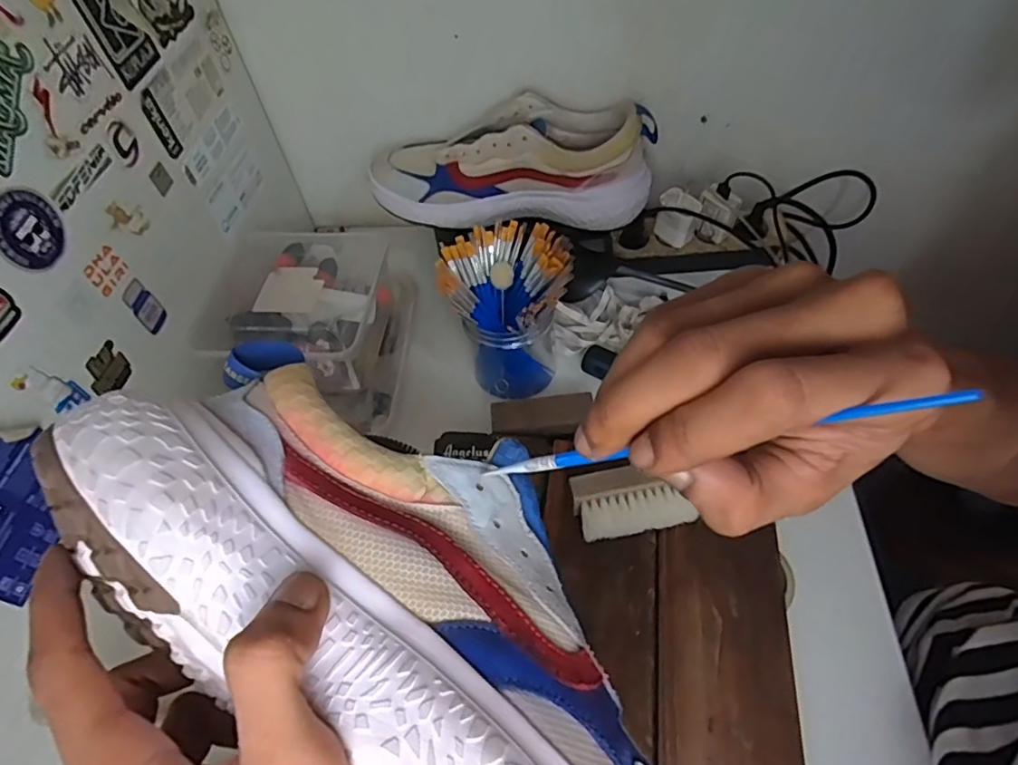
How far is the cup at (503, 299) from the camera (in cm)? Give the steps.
Opposite edges: (511, 219), (510, 399)
Real size across the line of sight: about 17.3 cm
Size in the image = sqrt((511 - 510)^2 + (399 - 219)^2) = 180 px
Focal length: about 560 px
Distance from the camera = focal length * real size / size in the image = 560 * 17.3 / 180 = 53.8 cm
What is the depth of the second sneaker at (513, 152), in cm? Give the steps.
Opposite edges: (369, 170), (650, 170)
Real size across the line of sight: about 29.4 cm
Size in the image = 650 - 369 = 281 px
Distance from the camera = focal length * real size / size in the image = 560 * 29.4 / 281 = 58.6 cm
